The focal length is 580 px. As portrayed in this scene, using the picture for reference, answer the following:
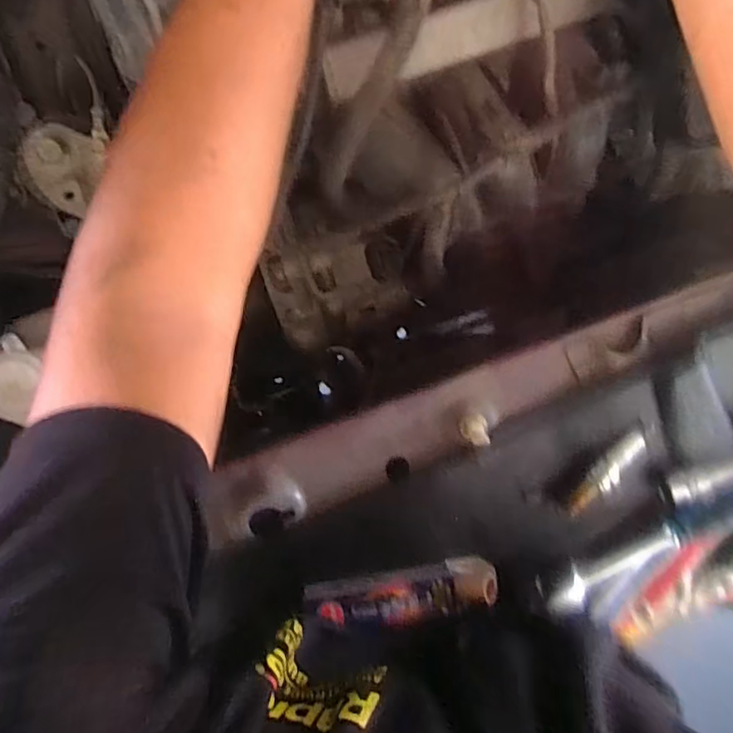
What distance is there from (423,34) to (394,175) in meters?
0.092

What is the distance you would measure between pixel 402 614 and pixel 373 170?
0.994 feet

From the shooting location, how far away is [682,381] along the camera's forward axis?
366mm

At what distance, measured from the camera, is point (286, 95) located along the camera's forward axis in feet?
1.015

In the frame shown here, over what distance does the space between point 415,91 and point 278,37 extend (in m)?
0.134

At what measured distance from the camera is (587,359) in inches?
14.82

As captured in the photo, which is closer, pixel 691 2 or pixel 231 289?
pixel 691 2

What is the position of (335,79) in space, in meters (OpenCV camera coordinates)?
(-0.020, -0.187, 0.380)

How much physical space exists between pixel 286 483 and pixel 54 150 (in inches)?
11.13

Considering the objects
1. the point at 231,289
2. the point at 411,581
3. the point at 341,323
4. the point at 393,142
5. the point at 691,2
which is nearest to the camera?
the point at 691,2

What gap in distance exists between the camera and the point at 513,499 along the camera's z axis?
0.383 meters

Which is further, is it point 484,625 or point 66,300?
point 484,625

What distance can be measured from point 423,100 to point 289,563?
1.177 feet

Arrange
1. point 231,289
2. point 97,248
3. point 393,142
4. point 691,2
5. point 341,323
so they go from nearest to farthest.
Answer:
point 691,2 → point 97,248 → point 231,289 → point 393,142 → point 341,323

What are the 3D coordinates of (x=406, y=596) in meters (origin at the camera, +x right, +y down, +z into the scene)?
(0.025, 0.142, 0.360)

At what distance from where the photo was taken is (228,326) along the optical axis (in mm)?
297

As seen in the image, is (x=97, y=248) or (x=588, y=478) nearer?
(x=97, y=248)

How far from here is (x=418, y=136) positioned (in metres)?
0.415

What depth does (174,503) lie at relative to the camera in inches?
10.37

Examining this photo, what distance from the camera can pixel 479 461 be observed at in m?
0.386

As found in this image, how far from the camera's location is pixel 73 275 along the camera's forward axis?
262mm

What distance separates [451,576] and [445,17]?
363mm

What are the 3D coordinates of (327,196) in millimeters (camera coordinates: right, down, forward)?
(-29, -125, 428)
